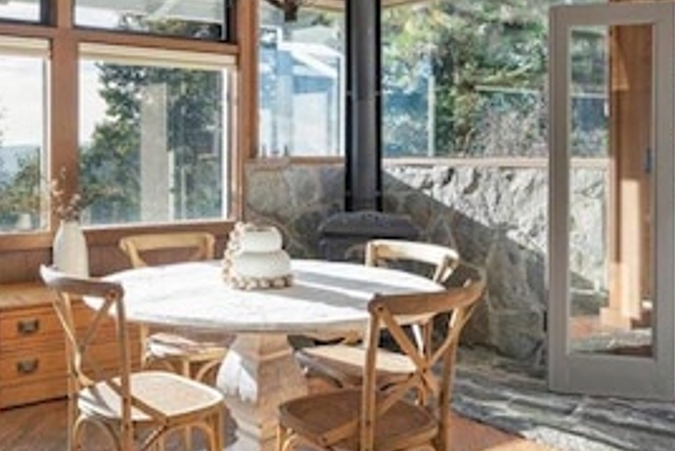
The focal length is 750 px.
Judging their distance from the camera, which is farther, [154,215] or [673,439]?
[154,215]

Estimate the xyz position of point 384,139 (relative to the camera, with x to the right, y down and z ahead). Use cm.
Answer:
(31, -65, 575)

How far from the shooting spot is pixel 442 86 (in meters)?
5.43

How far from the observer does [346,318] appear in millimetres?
2418

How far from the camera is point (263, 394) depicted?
283cm

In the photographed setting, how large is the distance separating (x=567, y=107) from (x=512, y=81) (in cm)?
66

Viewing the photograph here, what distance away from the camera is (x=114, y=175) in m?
4.59

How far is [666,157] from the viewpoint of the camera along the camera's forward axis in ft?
14.5

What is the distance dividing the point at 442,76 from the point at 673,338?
213cm

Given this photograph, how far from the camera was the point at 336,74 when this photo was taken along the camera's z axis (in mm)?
5614

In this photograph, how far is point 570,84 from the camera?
4.51 m

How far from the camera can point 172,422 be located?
2.43 meters

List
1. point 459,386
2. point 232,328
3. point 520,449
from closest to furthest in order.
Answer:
point 232,328, point 520,449, point 459,386

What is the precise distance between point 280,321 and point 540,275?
115 inches

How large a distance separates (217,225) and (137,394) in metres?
2.56

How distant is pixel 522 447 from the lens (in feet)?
12.1

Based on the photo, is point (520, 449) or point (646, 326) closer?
point (520, 449)

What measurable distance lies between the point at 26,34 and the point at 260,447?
2699 millimetres

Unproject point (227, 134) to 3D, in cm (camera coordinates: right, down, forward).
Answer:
(-77, -63, 511)

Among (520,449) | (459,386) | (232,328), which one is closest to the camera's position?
(232,328)

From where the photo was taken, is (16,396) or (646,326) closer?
(16,396)

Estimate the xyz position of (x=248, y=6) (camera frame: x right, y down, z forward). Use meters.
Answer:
(-0.62, -1.51, 5.05)

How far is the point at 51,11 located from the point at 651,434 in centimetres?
379
